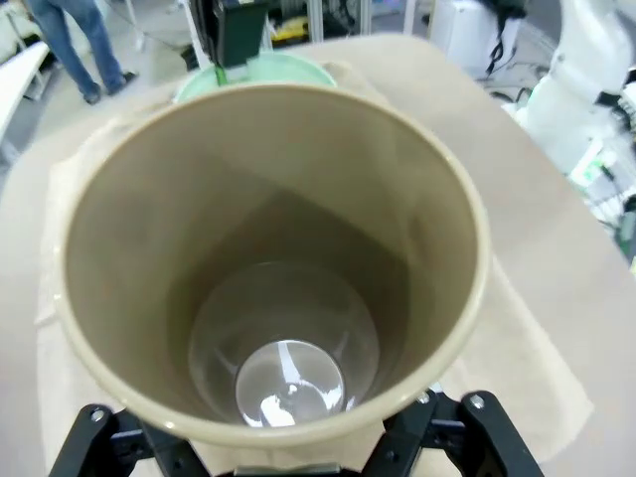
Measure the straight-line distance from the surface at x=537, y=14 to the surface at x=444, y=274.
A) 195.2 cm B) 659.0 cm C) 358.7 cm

C) 358.7 cm

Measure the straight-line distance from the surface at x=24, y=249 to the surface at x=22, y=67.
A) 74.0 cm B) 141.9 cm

A) 74.0 cm

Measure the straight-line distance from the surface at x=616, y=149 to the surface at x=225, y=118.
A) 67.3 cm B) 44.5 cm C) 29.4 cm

A) 67.3 cm

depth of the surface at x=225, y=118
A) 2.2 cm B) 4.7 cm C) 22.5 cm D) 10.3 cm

D) 10.3 cm

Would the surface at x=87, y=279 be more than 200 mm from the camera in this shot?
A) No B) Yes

A) No

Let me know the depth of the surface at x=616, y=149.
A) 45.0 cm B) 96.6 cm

A) 45.0 cm

